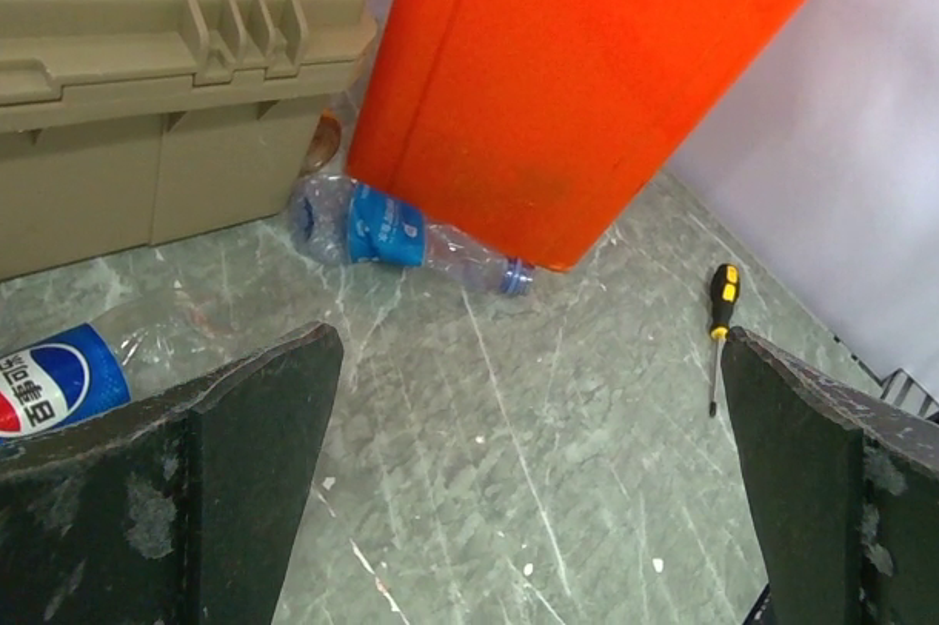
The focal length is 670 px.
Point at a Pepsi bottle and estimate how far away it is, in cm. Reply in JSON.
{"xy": [354, 225], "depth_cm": 50.5}
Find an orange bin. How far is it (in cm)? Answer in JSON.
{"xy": [596, 2], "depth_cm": 43.8}
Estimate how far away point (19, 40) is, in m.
0.28
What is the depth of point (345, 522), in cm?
40.5
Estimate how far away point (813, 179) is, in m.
0.82
